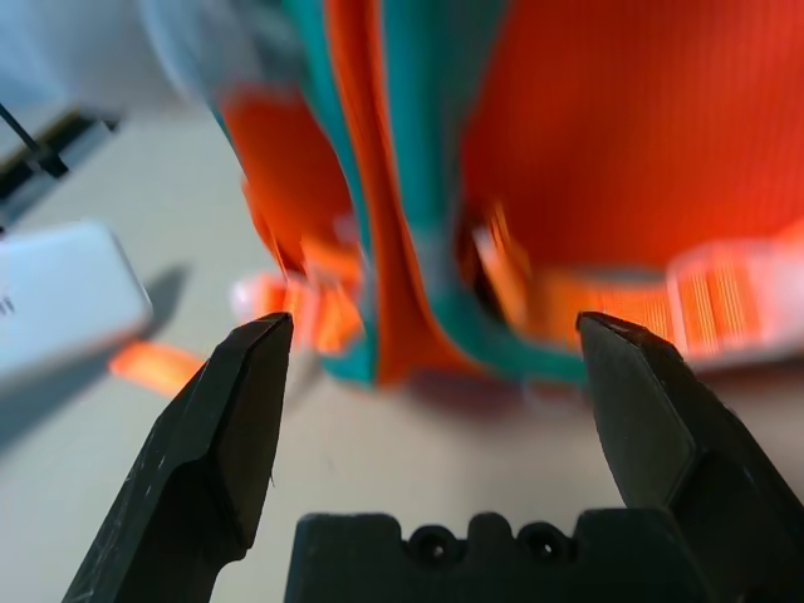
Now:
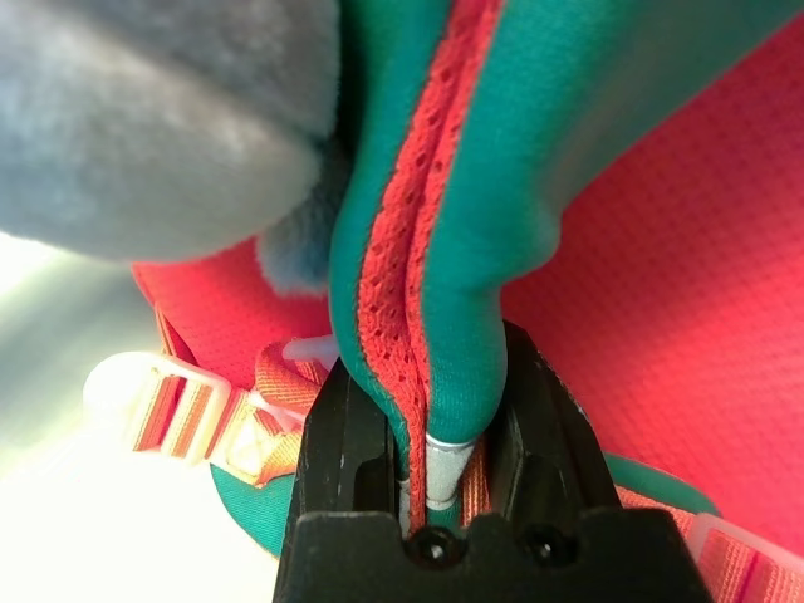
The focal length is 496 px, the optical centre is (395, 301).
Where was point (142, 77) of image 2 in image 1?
out of view
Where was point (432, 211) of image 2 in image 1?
out of view
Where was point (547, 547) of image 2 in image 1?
on the gripper
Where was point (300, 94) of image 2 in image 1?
out of view
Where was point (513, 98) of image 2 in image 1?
out of view
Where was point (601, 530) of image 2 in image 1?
on the gripper
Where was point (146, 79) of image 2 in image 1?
out of view
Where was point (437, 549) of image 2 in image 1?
on the gripper
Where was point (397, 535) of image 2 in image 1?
on the gripper
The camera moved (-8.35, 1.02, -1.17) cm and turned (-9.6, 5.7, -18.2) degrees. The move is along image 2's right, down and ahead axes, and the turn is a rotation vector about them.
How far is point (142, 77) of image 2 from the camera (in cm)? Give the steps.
In image 1: out of view, so can't triangulate
Depth by eye ≈ 5.1 cm
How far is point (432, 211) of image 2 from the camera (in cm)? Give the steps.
In image 1: out of view, so can't triangulate
Depth by eye ≈ 6.4 cm
